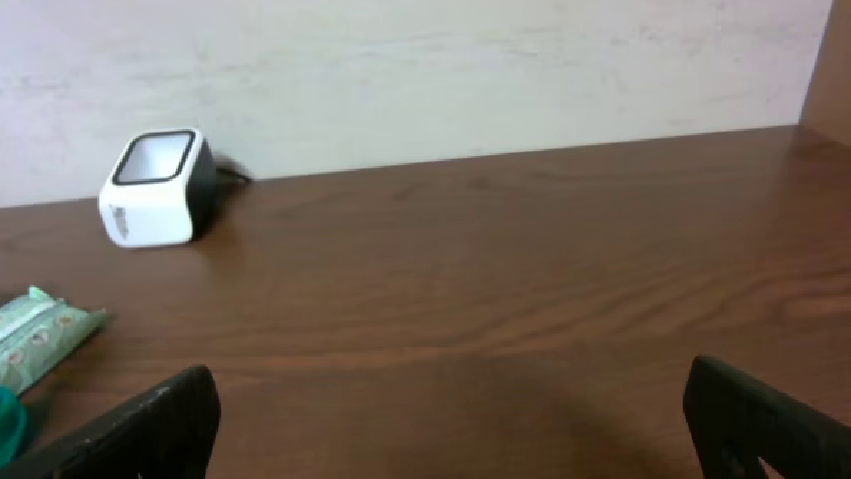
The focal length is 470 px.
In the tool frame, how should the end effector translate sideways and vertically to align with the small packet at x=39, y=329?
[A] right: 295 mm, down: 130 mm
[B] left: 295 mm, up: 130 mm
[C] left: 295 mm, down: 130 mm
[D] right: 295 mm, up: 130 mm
[C]

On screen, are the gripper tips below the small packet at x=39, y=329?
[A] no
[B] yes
[B]

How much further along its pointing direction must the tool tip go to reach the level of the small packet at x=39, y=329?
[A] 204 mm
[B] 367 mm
[A]

